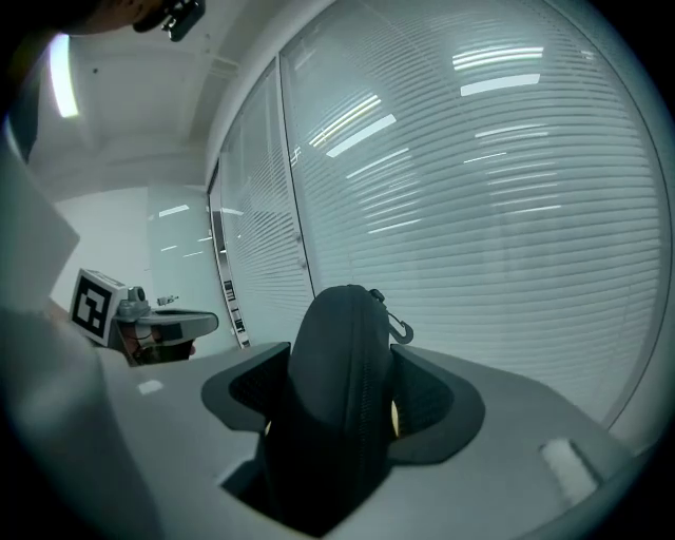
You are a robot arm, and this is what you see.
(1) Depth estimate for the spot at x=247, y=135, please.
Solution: 0.697 metres
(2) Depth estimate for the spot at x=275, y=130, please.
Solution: 0.524 metres
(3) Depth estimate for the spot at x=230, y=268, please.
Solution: 1.201 metres
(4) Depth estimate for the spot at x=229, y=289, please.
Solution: 1.863 metres
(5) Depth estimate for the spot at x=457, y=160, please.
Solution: 0.221 metres
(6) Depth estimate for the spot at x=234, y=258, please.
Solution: 1.074 metres
